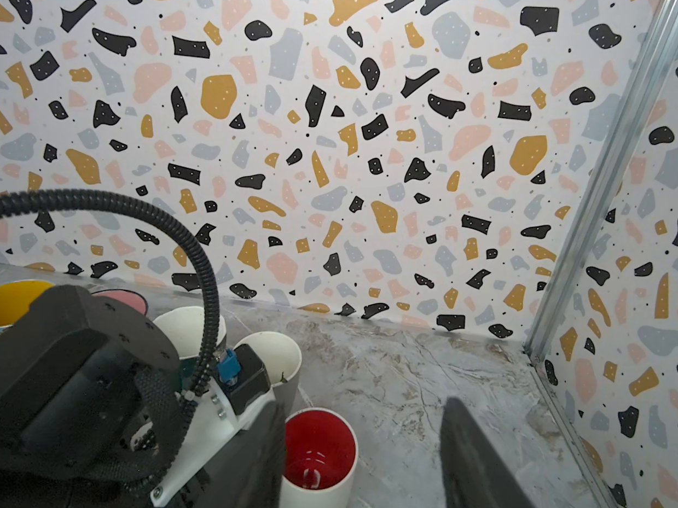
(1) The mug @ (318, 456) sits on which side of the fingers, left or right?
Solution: Left.
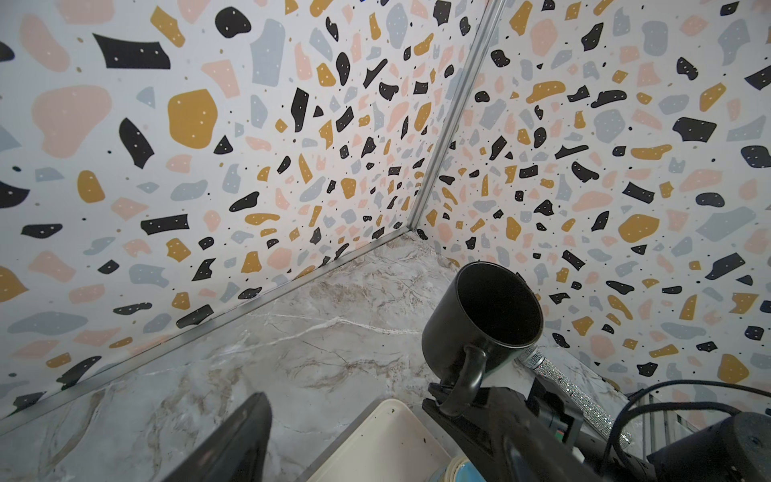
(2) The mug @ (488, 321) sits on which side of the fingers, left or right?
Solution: Right.
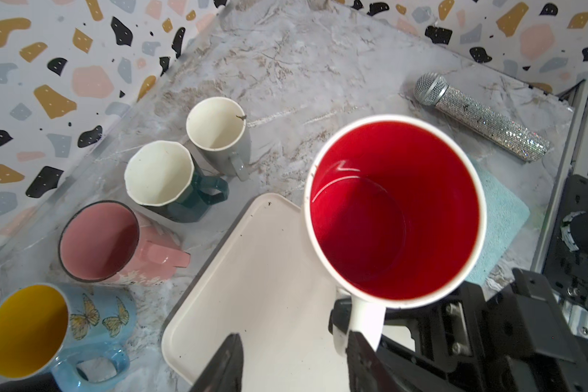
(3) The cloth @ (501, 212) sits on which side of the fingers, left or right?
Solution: Right.
